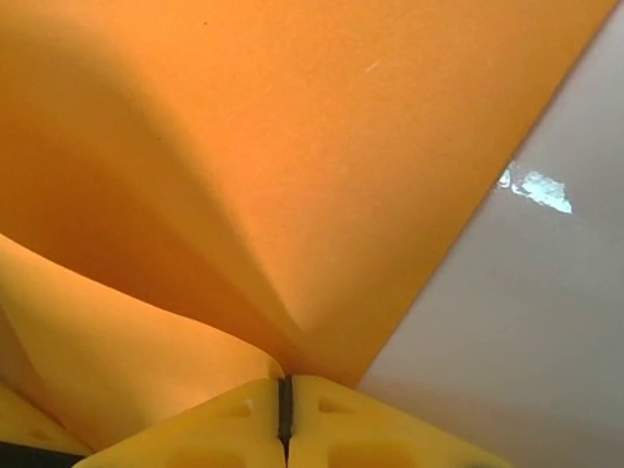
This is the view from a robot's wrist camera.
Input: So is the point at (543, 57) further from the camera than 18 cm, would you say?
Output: no
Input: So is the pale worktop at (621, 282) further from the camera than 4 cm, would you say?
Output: yes
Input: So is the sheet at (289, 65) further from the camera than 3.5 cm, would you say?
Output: yes
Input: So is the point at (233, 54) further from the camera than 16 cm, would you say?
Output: no
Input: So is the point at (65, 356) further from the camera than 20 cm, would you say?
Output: no
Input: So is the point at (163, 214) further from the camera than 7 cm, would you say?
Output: yes
